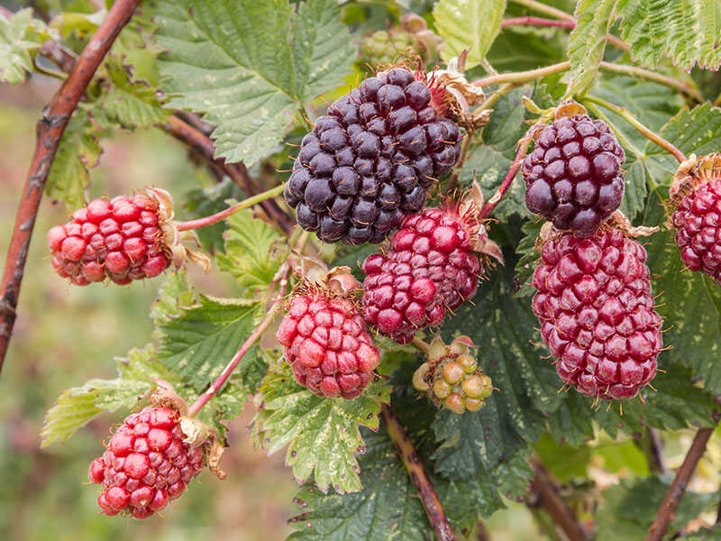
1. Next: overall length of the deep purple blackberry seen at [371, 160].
Approx. 32 mm
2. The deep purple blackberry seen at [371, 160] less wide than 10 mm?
No
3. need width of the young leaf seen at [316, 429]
Approx. 22 mm
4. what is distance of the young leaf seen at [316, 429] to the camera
Approx. 177 mm
